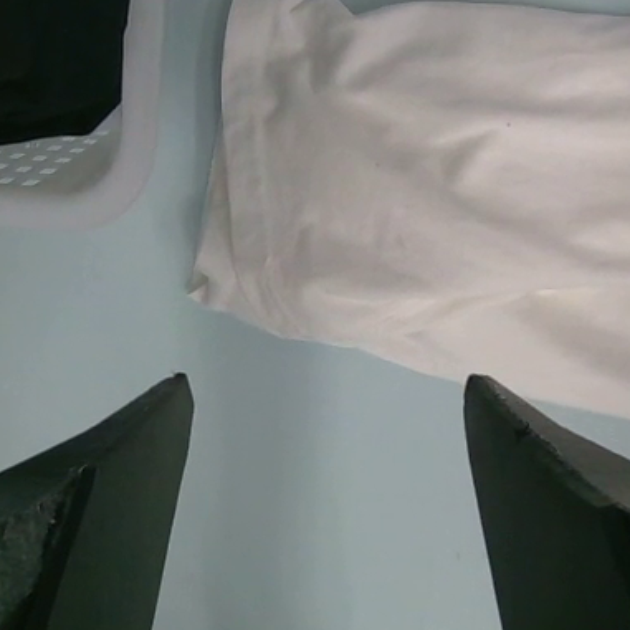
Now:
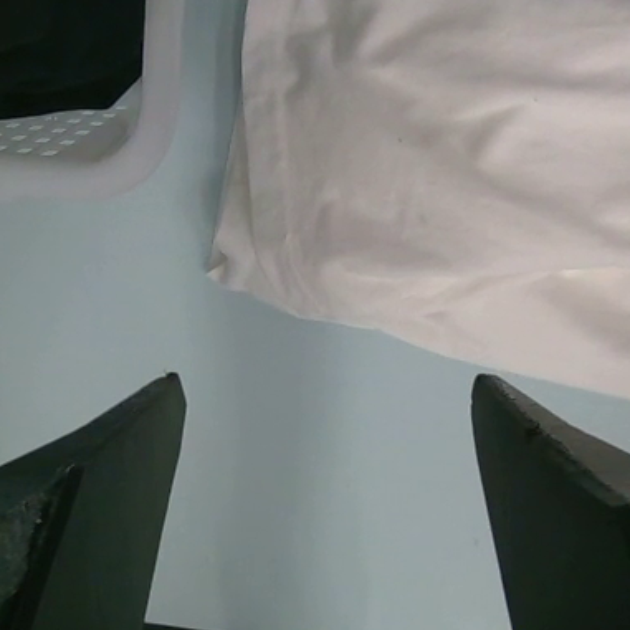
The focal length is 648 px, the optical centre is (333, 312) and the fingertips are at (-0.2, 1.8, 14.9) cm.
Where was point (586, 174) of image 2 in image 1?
[559, 197]
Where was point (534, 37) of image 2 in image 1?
[508, 63]
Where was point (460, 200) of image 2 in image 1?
[437, 223]
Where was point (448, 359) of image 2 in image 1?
[428, 376]
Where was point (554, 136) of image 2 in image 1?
[528, 160]
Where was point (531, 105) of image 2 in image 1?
[505, 129]
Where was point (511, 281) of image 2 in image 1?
[488, 302]
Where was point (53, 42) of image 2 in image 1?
[33, 76]
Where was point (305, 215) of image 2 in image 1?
[284, 238]
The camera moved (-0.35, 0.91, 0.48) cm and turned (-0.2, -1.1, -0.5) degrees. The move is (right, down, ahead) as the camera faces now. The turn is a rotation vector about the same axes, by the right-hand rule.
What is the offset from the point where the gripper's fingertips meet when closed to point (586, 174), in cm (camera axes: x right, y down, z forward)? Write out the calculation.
In image 1: (559, 197)
Lens distortion: small
Corrected for the turn = (559, 197) rotated by (0.2, 1.1, 0.5) degrees = (574, 196)
Shift in y = 196 − 174 = 22 px
Pixels from centre = 196 − 312 = -116 px
Depth = (focal length × move down − pixels from centre × move ahead) / shift = (648 × 0.91 − (-116) × 0.48) / 22 = (589.68 − (-55.68)) / 22 = 645.36 / 22 = 29.3 cm
Right of the camera = (x − centre x) × depth / focal length = (586 − 333) × 29.3 / 648 = 11.4 cm
Down from the camera = (y − centre y) × depth / focal length = (174 − 312) × 29.3 / 648 = -6.2 cm
From the fingertips = (right, down, depth) − fingertips = (11.4, -6.2, 29.3) − (-0.2, 1.8, 14.9) = (11.6, -8.0, 14.4) cm
Would closing now pinch that exact spot? no
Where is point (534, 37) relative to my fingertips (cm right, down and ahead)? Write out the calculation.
In image 1: (508, 63)
Lens distortion: small
Corrected for the turn = (508, 63) rotated by (0.2, 1.1, 0.5) degrees = (524, 61)
Shift in y = 61 − 37 = 24 px
Pixels from centre = 61 − 312 = -251 px
Depth = (focal length × move down − pixels from centre × move ahead) / shift = (648 × 0.91 − (-251) × 0.48) / 24 = (589.68 − (-120.48)) / 24 = 710.16 / 24 = 29.6 cm
Right of the camera ≈ 9.3 cm
Down from the camera ≈ -12.7 cm
From the fingertips = (right, down, depth) − fingertips = (9.3, -12.7, 29.6) − (-0.2, 1.8, 14.9) = (9.5, -14.5, 14.7) cm
Would closing now pinch that exact spot? no
